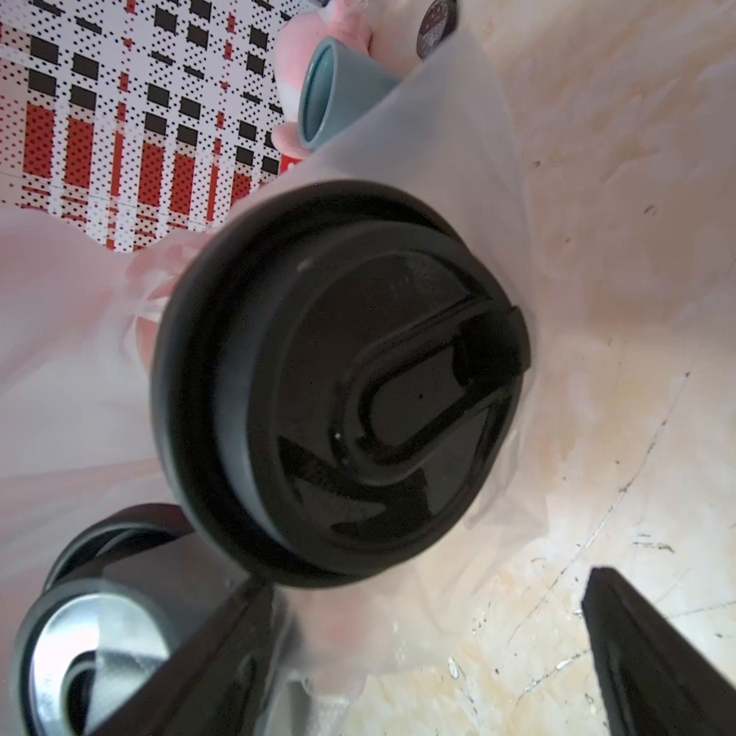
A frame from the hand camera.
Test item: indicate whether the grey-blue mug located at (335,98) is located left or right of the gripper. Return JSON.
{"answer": "left"}
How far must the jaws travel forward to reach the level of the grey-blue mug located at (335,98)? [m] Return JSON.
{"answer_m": 0.291}
